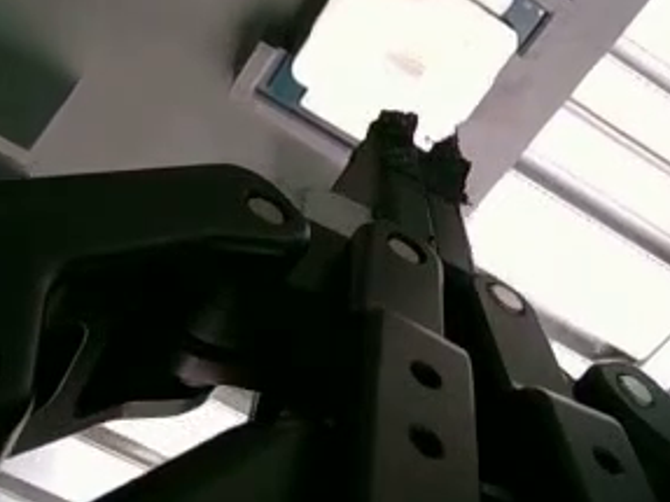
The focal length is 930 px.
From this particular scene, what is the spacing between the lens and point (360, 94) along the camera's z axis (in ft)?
0.737

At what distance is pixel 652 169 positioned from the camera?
0.257 m

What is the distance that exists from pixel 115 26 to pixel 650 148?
0.145 m

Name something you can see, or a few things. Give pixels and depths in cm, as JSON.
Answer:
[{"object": "cpu", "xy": [412, 22], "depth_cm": 21.5}]

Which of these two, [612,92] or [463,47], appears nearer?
[463,47]

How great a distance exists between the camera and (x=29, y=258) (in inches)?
3.52

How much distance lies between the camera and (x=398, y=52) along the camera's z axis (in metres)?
0.218

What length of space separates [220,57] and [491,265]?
10.0cm

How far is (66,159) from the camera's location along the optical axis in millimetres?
252

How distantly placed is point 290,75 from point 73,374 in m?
0.137

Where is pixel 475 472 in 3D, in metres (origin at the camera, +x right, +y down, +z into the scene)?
(0.013, 0.020, 0.084)

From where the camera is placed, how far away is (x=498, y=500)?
0.093 metres

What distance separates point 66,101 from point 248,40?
2.01 inches

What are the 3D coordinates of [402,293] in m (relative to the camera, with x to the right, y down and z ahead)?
(0.008, 0.005, 0.112)

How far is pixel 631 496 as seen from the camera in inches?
3.56

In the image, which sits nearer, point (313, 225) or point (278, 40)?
point (313, 225)

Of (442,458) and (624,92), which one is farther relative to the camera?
(624,92)

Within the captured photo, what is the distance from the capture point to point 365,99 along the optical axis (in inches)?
8.87
